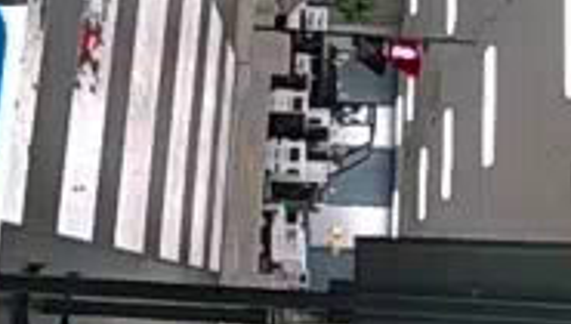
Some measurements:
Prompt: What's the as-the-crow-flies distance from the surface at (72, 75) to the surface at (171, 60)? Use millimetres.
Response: 1628

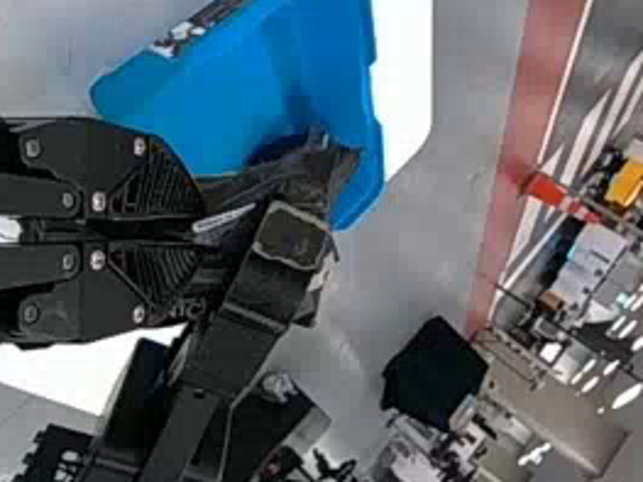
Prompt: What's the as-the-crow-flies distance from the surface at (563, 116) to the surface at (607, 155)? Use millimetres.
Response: 3540

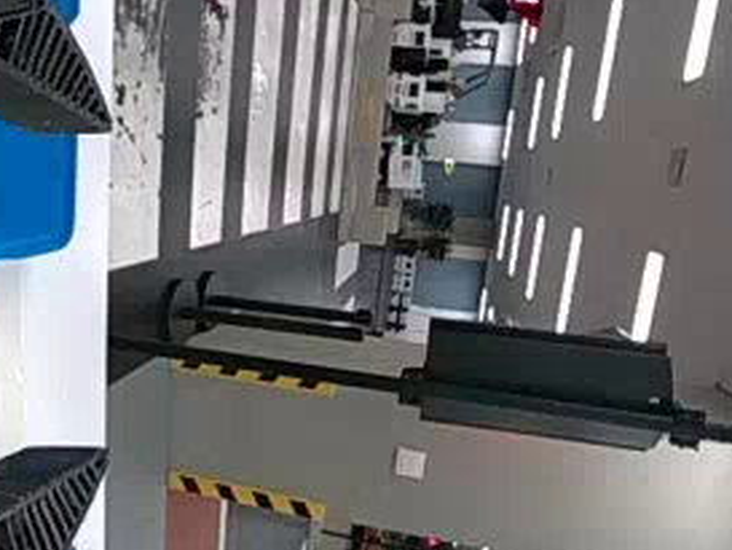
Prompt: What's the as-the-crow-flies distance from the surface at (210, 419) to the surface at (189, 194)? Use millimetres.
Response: 1065

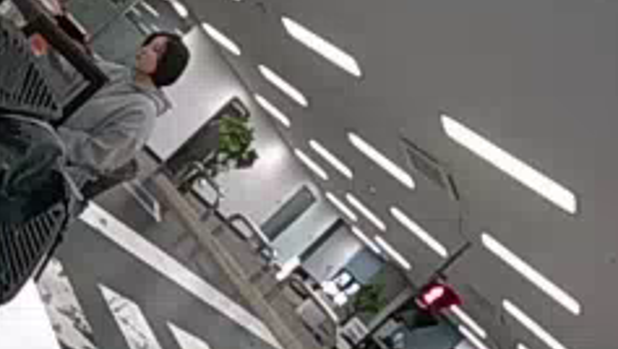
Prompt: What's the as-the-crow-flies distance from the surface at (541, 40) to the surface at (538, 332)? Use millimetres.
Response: 5757

